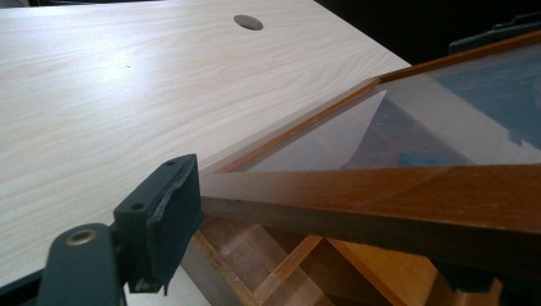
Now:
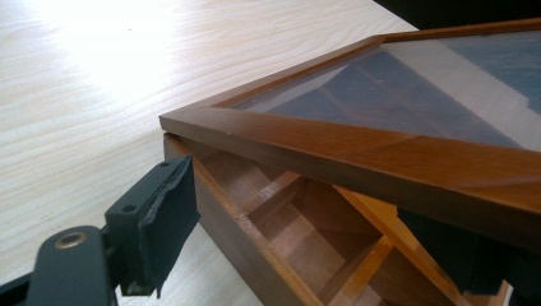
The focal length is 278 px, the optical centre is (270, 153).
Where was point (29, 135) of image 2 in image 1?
[25, 188]
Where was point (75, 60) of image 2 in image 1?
[72, 101]
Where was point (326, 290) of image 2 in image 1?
out of view
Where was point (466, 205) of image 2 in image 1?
on the gripper
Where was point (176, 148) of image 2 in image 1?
hidden
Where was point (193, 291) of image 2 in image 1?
out of view
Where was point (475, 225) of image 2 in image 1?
on the gripper
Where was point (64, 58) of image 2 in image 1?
[60, 98]
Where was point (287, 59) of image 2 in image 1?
[285, 95]
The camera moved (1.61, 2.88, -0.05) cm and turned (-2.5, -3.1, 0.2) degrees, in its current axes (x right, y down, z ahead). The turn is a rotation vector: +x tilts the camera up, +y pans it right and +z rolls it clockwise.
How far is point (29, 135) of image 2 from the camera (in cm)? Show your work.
Match in image 1: (25, 188)
Lens distortion: small
Without the rotation = (25, 188) rotated by (2.5, 3.1, -0.2) degrees = (52, 175)
Parallax in y = 175 - 135 = 40 px
Pixels from centre = 175 - 153 = 22 px
Depth = (focal length * move down - pixels from centre * move ahead) / parallax = (278 * 2.88 - 22 * (-0.05)) / 40 = (800.64 - (-1.1)) / 40 = 801.74 / 40 = 20.0 cm
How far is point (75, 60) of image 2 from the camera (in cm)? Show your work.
Match in image 1: (72, 101)
Lens distortion: small
Without the rotation = (72, 101) rotated by (2.5, 3.1, -0.2) degrees = (92, 91)
Parallax in y = 91 - 60 = 31 px
Pixels from centre = 91 - 153 = -62 px
Depth = (focal length * move down - pixels from centre * move ahead) / parallax = (278 * 2.88 - (-62) * (-0.05)) / 31 = (800.64 - 3.1) / 31 = 797.54 / 31 = 25.7 cm
